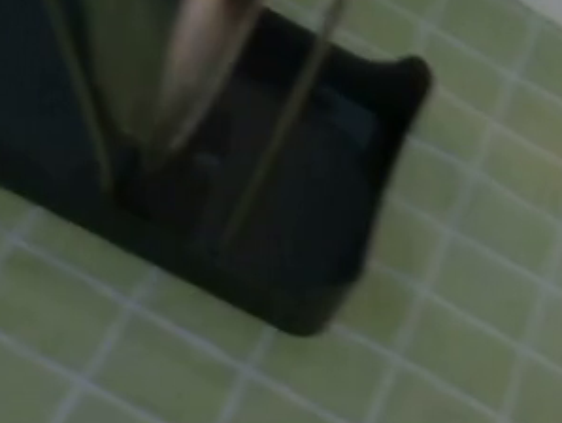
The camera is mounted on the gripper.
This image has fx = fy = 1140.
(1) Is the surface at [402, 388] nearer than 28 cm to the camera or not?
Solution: no
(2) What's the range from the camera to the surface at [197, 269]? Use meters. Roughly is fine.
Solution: 0.43
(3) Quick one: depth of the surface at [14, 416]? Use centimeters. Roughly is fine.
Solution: 38
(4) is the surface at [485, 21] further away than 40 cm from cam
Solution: yes
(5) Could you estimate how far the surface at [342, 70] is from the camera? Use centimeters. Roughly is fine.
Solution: 51
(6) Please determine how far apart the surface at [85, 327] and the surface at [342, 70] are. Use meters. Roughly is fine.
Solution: 0.17
